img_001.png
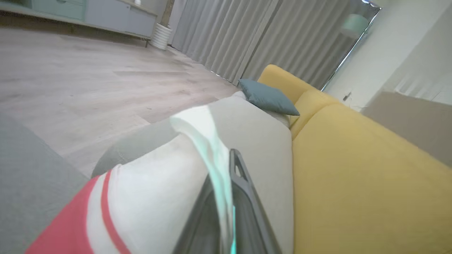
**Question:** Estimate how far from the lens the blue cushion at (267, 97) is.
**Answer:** 1.42 m

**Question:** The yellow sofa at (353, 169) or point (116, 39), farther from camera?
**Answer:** point (116, 39)

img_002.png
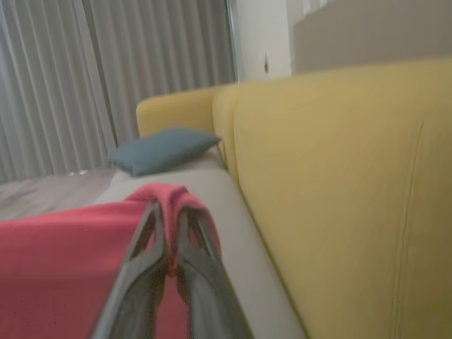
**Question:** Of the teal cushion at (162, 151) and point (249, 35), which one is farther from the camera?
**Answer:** point (249, 35)

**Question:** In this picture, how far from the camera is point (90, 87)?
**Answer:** 3.35 m

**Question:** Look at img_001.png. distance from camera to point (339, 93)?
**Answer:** 2.05 m

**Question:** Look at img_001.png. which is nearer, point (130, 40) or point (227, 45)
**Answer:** point (130, 40)

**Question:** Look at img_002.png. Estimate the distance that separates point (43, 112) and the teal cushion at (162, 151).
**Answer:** 2.58 m

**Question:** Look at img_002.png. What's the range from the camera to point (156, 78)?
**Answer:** 3.42 m

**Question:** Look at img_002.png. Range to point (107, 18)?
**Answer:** 3.25 m

